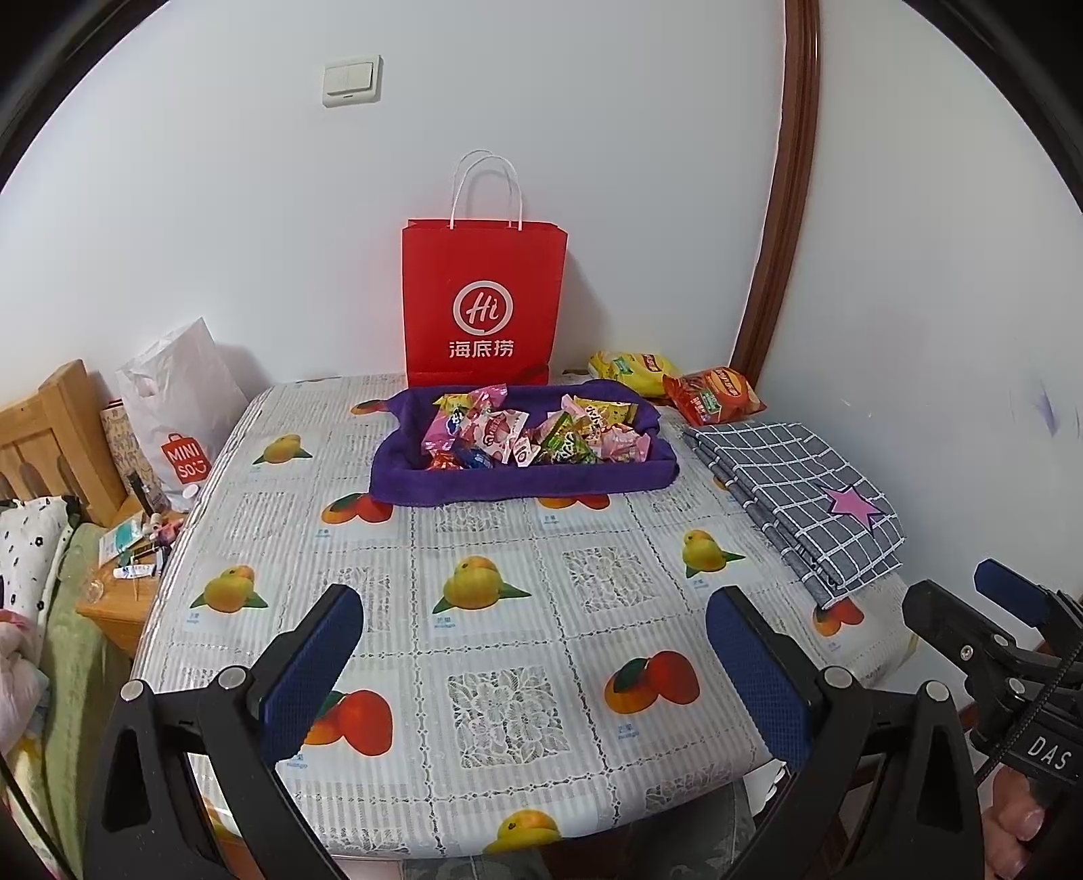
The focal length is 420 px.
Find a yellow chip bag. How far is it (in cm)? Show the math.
Position in the image: (637, 371)
Opposite edges: (595, 353), (662, 379)
Apparent span = sqrt((662 - 595)**2 + (379 - 353)**2) = 72 px
True span ~ 12.9 cm
Distance = focal length * true span / apparent span = 420 * 12.9 / 72 = 75.2 cm
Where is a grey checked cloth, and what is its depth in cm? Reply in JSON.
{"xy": [836, 530], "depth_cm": 41.4}
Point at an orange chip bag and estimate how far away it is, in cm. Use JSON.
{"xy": [716, 395], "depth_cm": 65.1}
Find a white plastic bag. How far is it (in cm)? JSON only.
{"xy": [182, 399], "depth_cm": 46.8}
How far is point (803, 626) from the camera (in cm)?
34.1
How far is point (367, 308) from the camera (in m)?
0.623
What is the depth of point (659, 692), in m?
0.290
